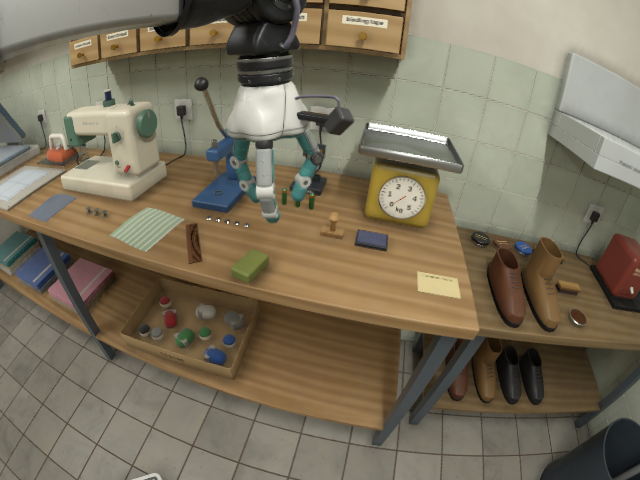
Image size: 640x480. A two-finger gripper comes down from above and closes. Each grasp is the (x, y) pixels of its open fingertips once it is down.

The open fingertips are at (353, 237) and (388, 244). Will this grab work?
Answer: Yes

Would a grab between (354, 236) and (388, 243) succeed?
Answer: Yes

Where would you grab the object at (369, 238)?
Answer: [[353, 237], [388, 245]]

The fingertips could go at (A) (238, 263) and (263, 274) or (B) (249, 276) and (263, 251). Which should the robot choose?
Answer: A

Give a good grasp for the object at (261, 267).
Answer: [[230, 265], [263, 280]]

